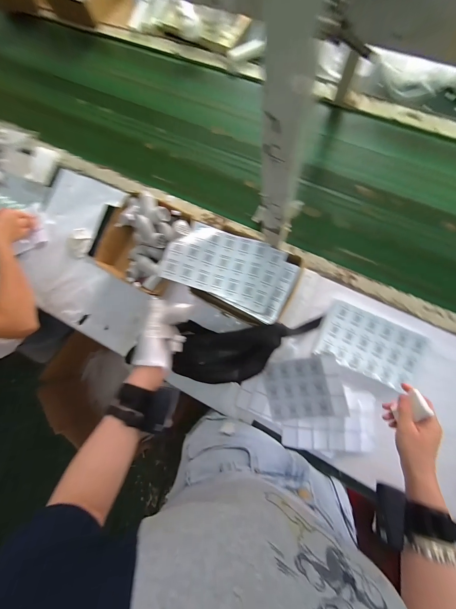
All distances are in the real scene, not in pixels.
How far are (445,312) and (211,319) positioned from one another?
0.533 metres

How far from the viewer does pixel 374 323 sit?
21.82 inches

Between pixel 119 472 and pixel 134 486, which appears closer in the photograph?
pixel 119 472

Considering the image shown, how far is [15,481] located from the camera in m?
1.589

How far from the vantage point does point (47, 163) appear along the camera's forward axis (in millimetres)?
735

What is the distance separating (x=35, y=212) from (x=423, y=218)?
104.2 cm

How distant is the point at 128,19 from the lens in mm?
764

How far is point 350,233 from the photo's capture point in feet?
2.021

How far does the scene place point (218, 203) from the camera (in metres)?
0.896

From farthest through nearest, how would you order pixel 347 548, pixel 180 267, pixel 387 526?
pixel 180 267
pixel 387 526
pixel 347 548

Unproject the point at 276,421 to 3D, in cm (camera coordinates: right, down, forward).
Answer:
(11.3, 27.0, 57.4)

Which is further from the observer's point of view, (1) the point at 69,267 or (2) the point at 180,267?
(1) the point at 69,267

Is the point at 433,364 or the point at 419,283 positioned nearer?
the point at 433,364

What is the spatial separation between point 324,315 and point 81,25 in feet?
3.924

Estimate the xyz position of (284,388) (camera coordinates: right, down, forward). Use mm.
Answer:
(131, 192, 569)

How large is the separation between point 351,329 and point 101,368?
3.612 feet

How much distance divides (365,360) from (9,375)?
2.063 meters

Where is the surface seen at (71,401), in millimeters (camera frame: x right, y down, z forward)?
(-638, 394, 1006)

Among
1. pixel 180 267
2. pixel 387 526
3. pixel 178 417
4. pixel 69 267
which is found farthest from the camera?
pixel 178 417

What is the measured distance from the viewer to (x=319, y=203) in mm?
610

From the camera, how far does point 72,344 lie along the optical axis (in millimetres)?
1000

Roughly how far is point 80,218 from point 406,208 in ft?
2.809

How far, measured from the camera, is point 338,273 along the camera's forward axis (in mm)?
598
